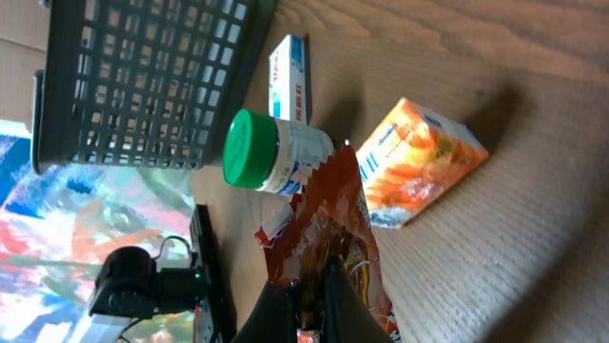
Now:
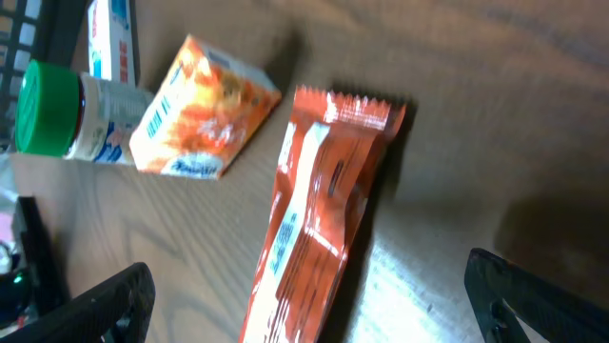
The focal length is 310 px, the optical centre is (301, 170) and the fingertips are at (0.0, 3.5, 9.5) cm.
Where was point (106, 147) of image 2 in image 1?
[289, 183]
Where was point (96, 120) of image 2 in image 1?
[286, 160]
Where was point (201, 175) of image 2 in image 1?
[387, 225]
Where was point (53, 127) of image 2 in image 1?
[256, 166]
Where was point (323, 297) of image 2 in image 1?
out of view
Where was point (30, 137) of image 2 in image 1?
[239, 174]
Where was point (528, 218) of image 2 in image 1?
out of view
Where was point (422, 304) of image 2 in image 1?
out of view
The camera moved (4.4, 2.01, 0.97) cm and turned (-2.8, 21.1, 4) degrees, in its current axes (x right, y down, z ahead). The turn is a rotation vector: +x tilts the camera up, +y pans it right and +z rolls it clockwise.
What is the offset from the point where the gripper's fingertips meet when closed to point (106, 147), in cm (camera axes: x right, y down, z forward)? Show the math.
In image 1: (289, 183)
Lens distortion: small
Without the rotation = (289, 183) rotated by (2.8, -21.1, -4) degrees = (168, 173)
Parallax in x = 168 - 106 = 62 px
Pixels from centre = 168 - 301 = -133 px
Depth = (focal length · move right - pixels from centre · move ahead) / parallax = (310 · 4.4 - (-133) · 0.97) / 62 = (1364 - (-129.01)) / 62 = 1493.01 / 62 = 24.1 cm
Right of the camera ≈ -15.4 cm
Down from the camera ≈ -1.8 cm
Offset = (right, down, depth) - fingertips = (-15.4, -1.8, 24.1) - (0.0, 3.5, 9.5) = (-15.4, -5.3, 14.6) cm
Is that point where the fingertips would close? no
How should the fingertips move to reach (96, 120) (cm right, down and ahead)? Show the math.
In image 1: (286, 160)
Lens distortion: small
Without the rotation = (286, 160) rotated by (2.8, -21.1, -4) degrees = (162, 148)
Parallax in x = 162 - 96 = 66 px
Pixels from centre = 162 - 301 = -139 px
Depth = (focal length · move right - pixels from centre · move ahead) / parallax = (310 · 4.4 - (-139) · 0.97) / 66 = (1364 - (-134.83)) / 66 = 1498.83 / 66 = 22.7 cm
Right of the camera ≈ -15.2 cm
Down from the camera ≈ -3.7 cm
Offset = (right, down, depth) - fingertips = (-15.2, -3.7, 22.7) - (0.0, 3.5, 9.5) = (-15.2, -7.2, 13.2) cm
Is that point where the fingertips would close? no
